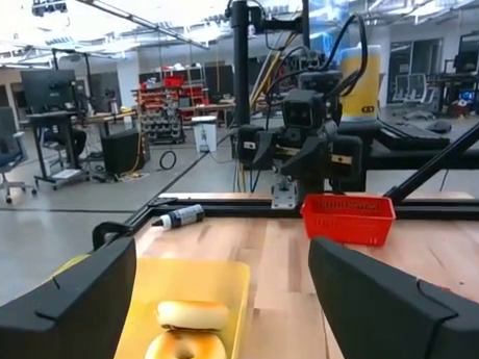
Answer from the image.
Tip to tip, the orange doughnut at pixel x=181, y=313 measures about 77 mm.
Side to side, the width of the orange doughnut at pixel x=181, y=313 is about 28 mm.
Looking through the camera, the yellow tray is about 471 mm away.
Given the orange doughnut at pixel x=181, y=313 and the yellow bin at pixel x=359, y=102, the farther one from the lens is the yellow bin.
